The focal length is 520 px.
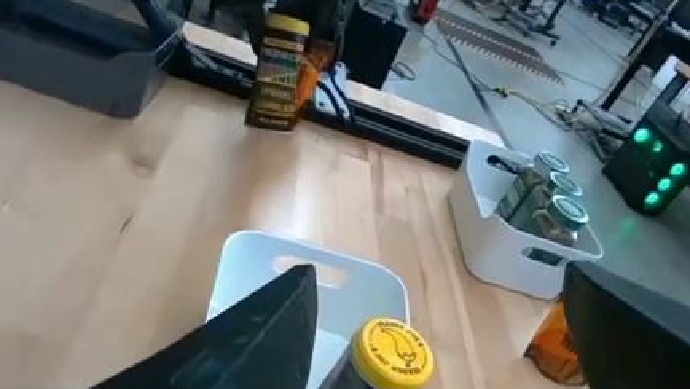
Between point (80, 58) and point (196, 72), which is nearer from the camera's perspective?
point (80, 58)

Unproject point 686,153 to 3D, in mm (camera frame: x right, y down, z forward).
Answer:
(2136, -255, 3070)

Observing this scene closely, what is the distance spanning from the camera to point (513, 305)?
1.842 ft

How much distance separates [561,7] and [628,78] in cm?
136.2

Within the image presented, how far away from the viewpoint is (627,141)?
345.1 cm

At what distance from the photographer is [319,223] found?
0.551 metres

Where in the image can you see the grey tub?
(43, 34)

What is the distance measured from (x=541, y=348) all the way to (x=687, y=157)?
326.2cm

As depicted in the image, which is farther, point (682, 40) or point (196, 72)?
point (682, 40)

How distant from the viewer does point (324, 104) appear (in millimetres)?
727

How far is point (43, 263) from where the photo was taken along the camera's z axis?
1.297 feet

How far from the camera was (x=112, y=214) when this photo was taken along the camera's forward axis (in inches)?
18.03

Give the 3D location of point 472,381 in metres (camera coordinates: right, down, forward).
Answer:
(0.114, 0.168, 0.452)

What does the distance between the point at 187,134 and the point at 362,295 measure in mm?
301

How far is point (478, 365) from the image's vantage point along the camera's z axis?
47.0 centimetres

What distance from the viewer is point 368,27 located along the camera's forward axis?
2330 mm

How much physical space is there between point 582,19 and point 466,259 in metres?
5.454
